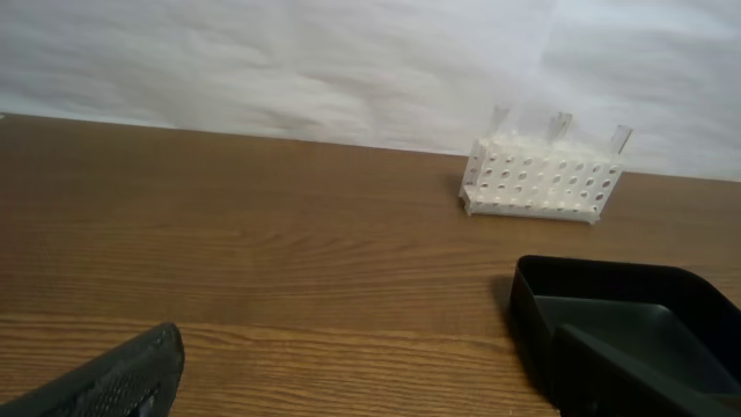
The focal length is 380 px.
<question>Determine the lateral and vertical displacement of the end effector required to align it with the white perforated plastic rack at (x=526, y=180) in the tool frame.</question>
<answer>Right 18.8 centimetres / down 9.5 centimetres</answer>
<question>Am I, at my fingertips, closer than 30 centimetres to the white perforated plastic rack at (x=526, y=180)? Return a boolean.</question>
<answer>False</answer>
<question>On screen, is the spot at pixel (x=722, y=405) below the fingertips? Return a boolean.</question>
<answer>True</answer>
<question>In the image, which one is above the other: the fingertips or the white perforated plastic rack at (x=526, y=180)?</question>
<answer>The white perforated plastic rack at (x=526, y=180)</answer>
